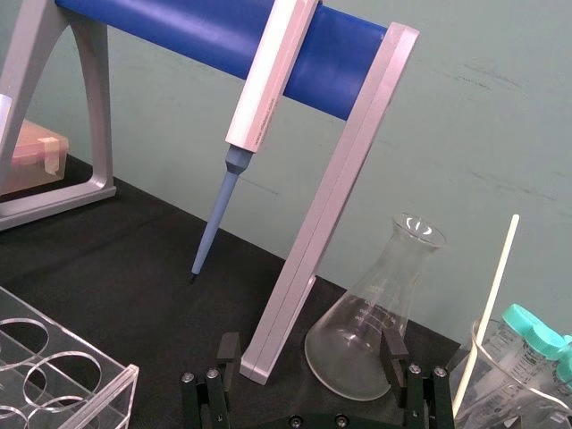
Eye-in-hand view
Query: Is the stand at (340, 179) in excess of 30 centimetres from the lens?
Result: nope
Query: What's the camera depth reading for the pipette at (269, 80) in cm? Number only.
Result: 22.6
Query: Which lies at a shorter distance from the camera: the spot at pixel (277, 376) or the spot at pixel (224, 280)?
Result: spot at pixel (277, 376)
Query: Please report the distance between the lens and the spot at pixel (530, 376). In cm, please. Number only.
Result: 24.5
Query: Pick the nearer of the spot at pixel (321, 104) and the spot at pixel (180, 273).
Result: spot at pixel (321, 104)
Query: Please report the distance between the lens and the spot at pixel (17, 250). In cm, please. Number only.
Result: 31.5
